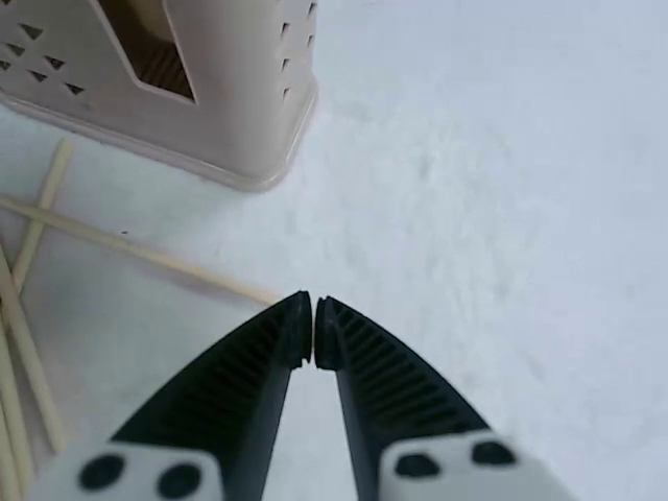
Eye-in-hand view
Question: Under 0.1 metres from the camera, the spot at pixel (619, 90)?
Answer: No

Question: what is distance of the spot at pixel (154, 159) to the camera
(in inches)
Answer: 8.4 inches

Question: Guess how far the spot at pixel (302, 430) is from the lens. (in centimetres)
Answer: 18.6 centimetres

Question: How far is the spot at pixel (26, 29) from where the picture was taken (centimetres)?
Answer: 15.7 centimetres

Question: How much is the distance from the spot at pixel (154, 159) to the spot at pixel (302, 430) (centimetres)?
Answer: 13.5 centimetres

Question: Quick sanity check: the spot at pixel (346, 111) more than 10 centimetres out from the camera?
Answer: Yes

